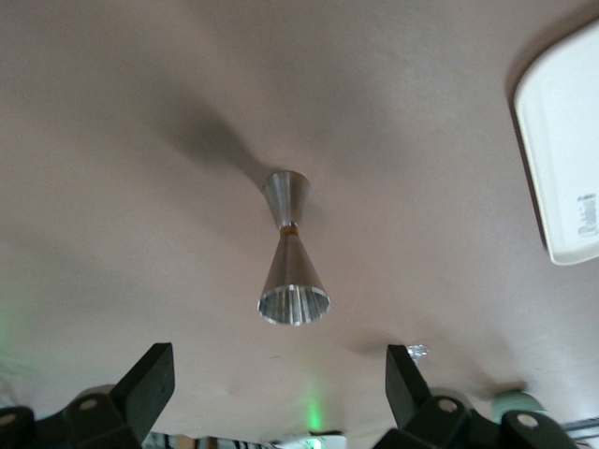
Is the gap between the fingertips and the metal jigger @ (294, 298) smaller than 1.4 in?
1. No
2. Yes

1

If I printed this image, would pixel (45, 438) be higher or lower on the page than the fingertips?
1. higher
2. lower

2

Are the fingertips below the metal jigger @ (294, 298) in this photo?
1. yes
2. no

1

